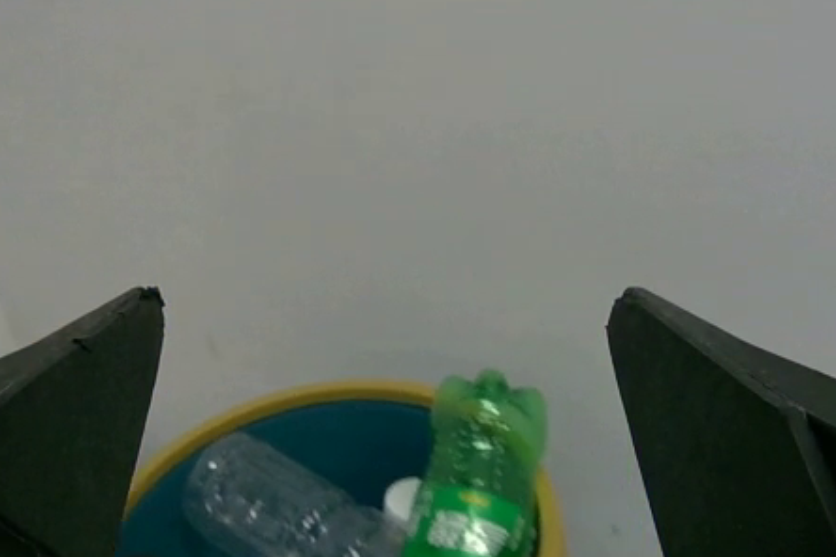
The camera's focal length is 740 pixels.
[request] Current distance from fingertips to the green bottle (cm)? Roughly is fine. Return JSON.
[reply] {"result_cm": 22}
